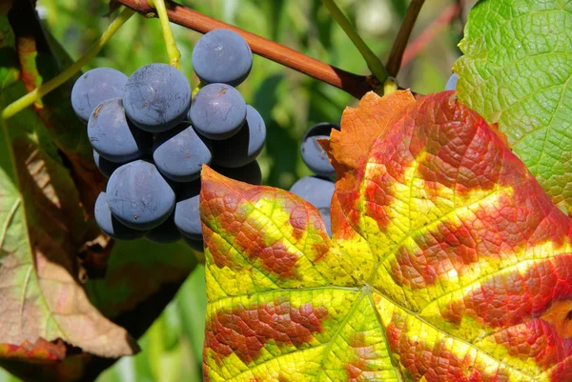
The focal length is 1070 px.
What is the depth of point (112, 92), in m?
0.247
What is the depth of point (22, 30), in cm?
27.3
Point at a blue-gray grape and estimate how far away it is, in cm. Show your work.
Position in the image: (156, 97)
Edges: (138, 127), (175, 69)
Size in the image = √((175 - 138)² + (127 - 69)²) = 69 px
True size ≈ 1.5 cm
Distance = focal length × true size / size in the image = 1070 × 1.5 / 69 = 23.3 cm
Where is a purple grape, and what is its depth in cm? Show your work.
Position in the image: (139, 195)
Edges: (118, 169), (161, 222)
Size in the image = √((161 - 118)² + (222 - 169)²) = 68 px
True size ≈ 1.5 cm
Distance = focal length × true size / size in the image = 1070 × 1.5 / 68 = 23.6 cm
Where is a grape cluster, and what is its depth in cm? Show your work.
Position in the image: (169, 138)
Edges: (108, 233), (237, 35)
Size in the image = √((237 - 108)² + (233 - 35)²) = 236 px
True size ≈ 5.2 cm
Distance = focal length × true size / size in the image = 1070 × 5.2 / 236 = 23.6 cm
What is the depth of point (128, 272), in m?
0.306
